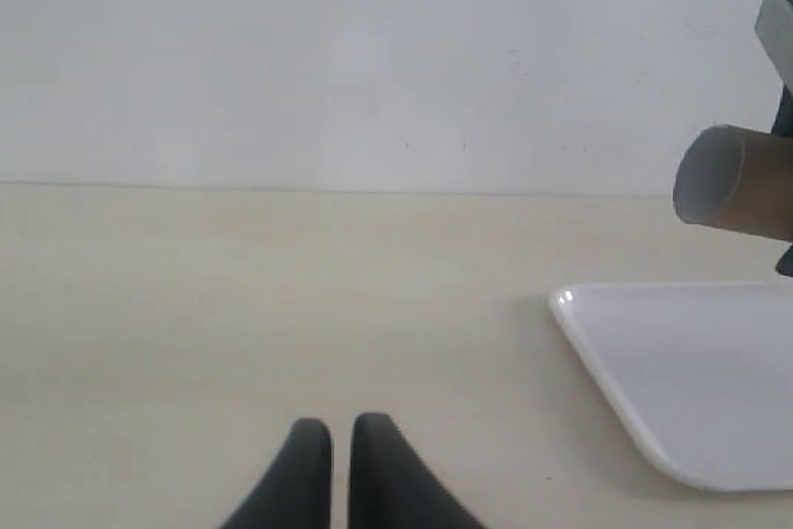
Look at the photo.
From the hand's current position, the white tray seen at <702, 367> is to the right.
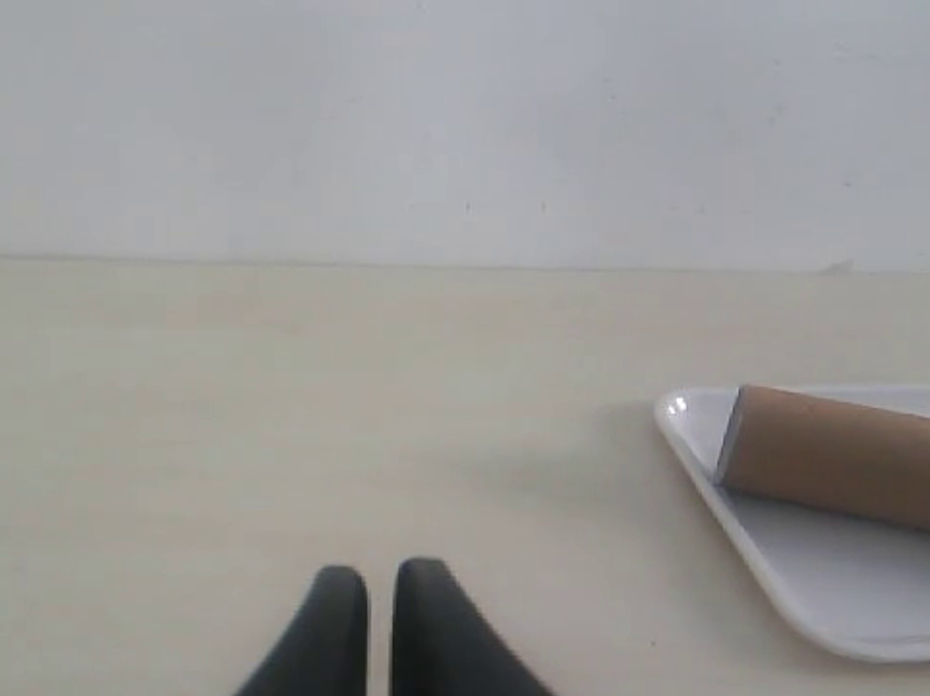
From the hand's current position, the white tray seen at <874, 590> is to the right.
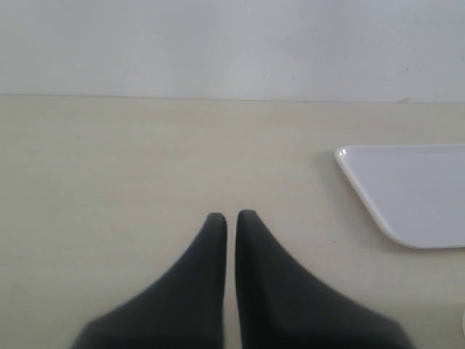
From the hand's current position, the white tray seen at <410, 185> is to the right.
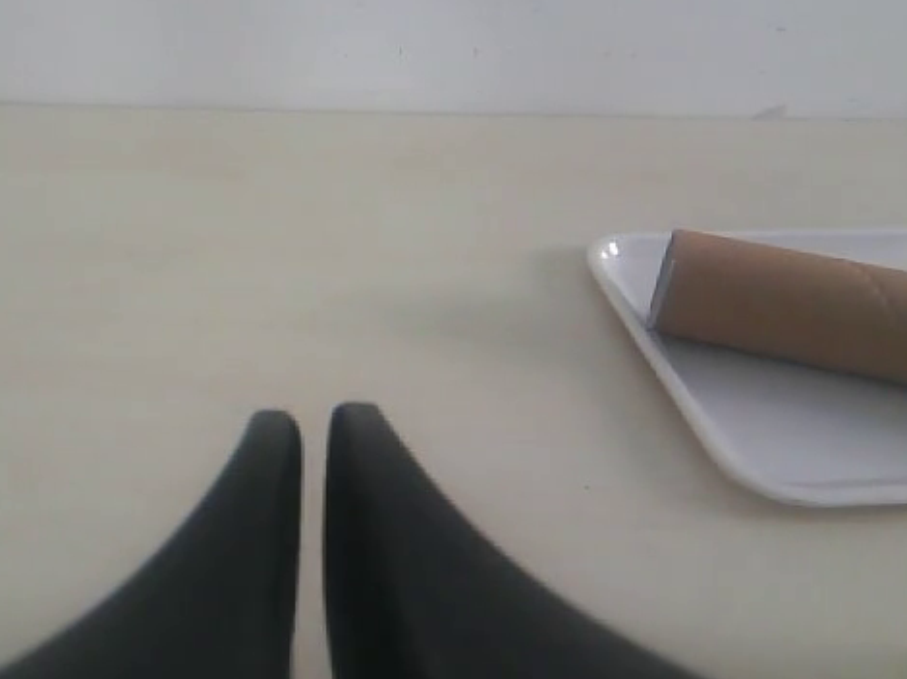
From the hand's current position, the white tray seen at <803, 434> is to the right.
